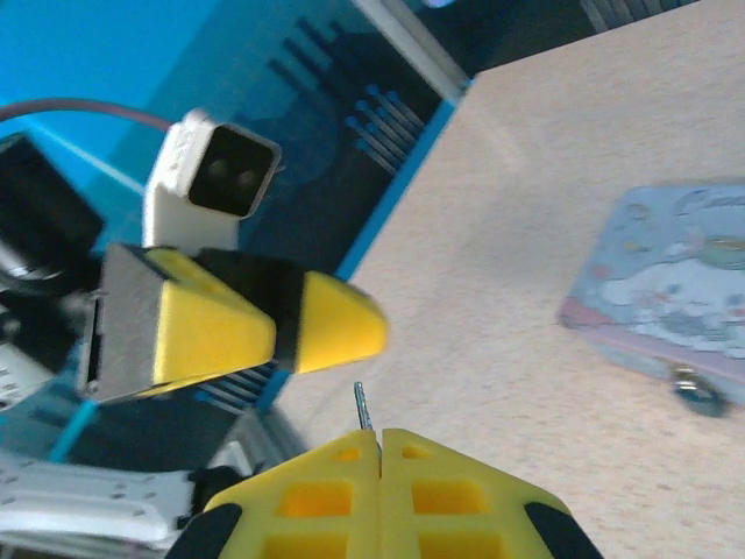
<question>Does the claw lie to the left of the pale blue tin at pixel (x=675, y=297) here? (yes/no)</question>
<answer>Yes.</answer>
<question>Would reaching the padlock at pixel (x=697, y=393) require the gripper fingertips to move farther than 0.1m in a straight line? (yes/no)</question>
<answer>Yes.</answer>
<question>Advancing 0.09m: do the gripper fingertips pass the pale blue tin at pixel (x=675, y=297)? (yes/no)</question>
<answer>No.</answer>
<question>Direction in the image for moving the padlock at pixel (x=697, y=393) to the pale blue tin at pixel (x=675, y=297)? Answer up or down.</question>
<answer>Up.</answer>
